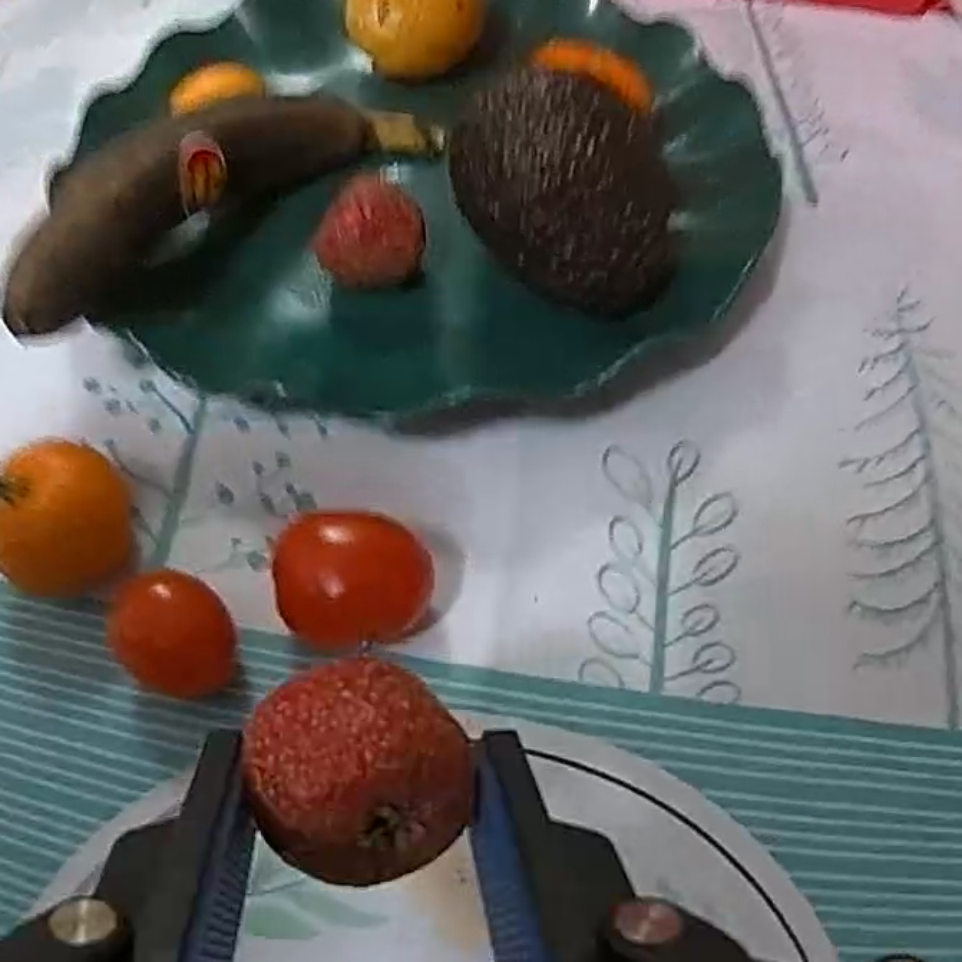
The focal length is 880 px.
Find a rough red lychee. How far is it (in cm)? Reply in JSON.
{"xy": [357, 770], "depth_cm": 10.9}
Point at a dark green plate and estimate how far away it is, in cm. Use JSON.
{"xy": [716, 230], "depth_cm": 23.1}
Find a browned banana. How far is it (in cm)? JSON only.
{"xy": [171, 194], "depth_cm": 22.9}
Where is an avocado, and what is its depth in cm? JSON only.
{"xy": [565, 189], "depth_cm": 20.6}
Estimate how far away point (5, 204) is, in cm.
30.6
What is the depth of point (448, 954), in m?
0.169
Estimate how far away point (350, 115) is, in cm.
26.5
